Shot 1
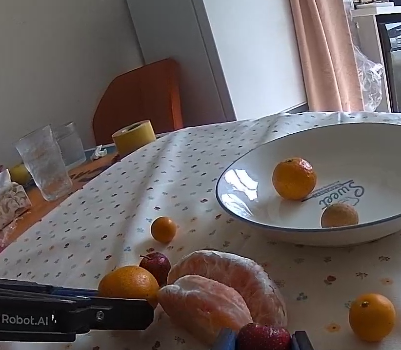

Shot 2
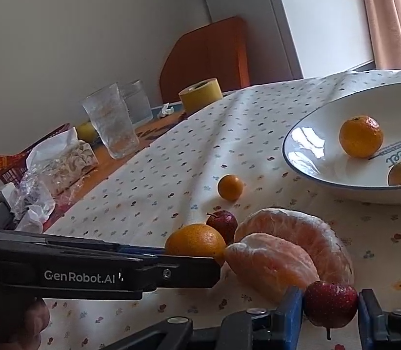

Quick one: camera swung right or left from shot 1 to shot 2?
left
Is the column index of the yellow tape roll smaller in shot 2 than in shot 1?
no
